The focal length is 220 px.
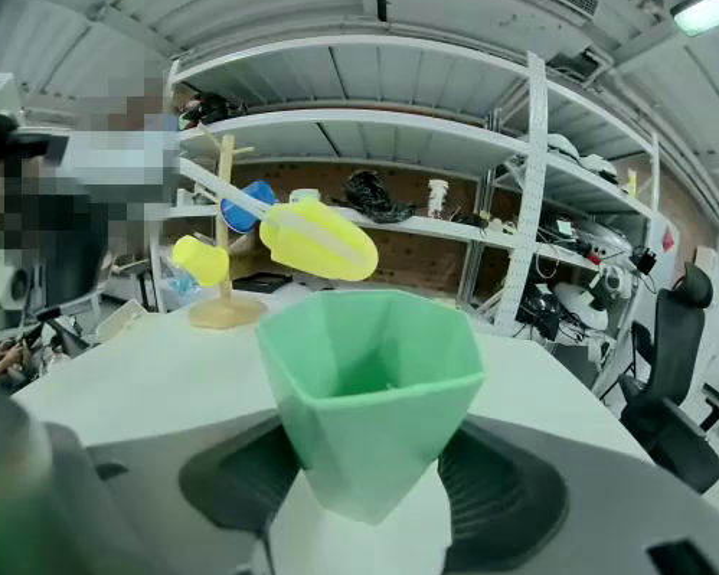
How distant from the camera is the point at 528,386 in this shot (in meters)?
0.26

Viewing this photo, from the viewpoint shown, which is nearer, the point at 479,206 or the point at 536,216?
the point at 536,216

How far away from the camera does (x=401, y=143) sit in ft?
3.43

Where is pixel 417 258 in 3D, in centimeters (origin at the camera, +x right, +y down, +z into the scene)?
(41.8, -21.5, 155.6)

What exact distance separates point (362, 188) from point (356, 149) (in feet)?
1.86

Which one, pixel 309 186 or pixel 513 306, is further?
pixel 309 186

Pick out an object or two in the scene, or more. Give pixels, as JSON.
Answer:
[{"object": "cup", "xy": [368, 378]}]

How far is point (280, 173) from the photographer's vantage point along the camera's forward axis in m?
1.51

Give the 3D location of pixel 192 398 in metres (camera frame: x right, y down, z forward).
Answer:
(-0.184, 0.116, 0.188)

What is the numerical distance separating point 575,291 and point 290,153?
2036 mm

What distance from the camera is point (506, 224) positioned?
3.260ft

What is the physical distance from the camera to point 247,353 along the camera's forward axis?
28.9 centimetres

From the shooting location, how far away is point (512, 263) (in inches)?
33.74

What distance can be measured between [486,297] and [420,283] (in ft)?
1.70

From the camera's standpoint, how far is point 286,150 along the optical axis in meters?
1.28

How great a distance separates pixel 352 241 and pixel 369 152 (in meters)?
1.36

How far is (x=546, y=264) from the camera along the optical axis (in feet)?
3.93
